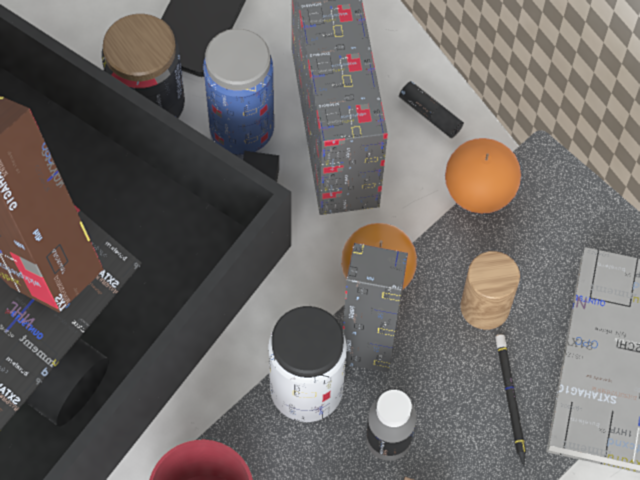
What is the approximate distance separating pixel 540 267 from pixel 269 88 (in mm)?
316

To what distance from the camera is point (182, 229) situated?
1626 mm

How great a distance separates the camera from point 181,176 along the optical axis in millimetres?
1626

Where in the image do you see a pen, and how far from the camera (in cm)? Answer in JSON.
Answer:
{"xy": [511, 397], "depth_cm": 155.1}

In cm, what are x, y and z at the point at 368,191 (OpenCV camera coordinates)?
(4.7, -4.7, 160.5)

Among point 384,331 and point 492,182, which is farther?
point 492,182

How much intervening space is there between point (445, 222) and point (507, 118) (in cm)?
74.2

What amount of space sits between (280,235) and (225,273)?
0.105m

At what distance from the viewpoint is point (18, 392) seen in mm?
1414

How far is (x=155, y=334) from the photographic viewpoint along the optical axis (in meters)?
1.580

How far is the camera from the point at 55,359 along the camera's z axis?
1.426 m

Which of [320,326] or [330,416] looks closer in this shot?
[320,326]

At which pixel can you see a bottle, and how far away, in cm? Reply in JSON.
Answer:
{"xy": [391, 425], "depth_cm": 146.0}

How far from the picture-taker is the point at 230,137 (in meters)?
1.629

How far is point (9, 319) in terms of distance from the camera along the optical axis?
142.0 cm

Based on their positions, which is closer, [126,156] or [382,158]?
[382,158]

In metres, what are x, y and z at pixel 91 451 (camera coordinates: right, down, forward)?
(-0.197, 0.183, 1.431)

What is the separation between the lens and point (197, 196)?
1.641 metres

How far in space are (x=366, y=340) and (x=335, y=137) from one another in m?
0.186
